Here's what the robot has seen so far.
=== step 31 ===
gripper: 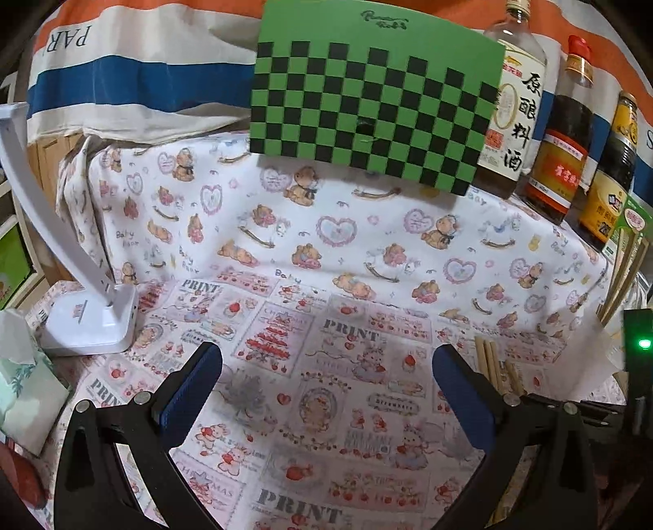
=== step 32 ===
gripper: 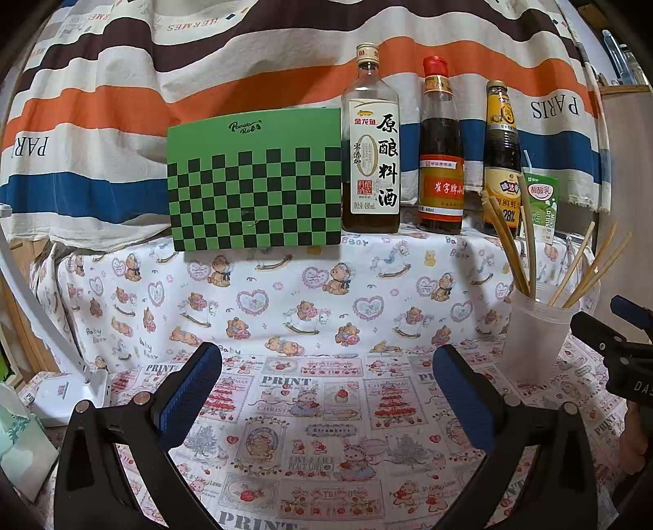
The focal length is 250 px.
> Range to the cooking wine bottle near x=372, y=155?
25.9 centimetres.
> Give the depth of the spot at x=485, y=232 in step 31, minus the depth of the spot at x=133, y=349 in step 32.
-8.6 centimetres.
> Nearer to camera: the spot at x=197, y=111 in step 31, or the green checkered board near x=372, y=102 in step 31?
The green checkered board near x=372, y=102 in step 31.
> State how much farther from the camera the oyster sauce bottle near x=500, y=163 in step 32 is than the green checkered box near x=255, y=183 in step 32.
4.7 centimetres.
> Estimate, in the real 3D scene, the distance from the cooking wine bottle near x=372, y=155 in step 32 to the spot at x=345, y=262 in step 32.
12.6 centimetres.
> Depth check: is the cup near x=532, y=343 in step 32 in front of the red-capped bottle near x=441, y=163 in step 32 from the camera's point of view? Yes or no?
Yes.
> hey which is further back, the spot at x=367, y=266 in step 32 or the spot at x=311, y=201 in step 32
The spot at x=367, y=266 in step 32.
